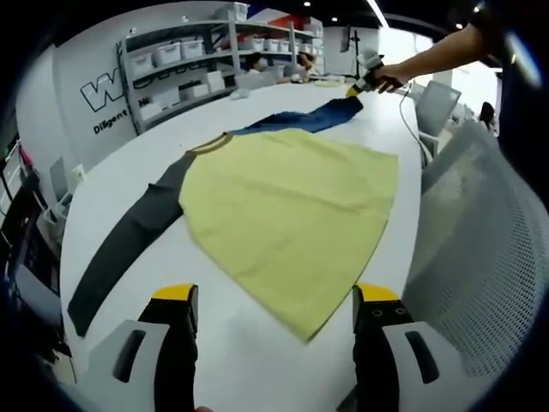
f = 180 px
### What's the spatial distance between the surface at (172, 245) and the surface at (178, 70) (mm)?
about 2932 mm

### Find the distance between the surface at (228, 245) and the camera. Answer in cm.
about 20.6 cm

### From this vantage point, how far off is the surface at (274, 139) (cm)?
about 39.7 cm

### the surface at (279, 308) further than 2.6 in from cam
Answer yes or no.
yes

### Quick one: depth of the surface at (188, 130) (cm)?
about 57.9 cm

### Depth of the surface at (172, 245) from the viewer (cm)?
about 21.2 cm

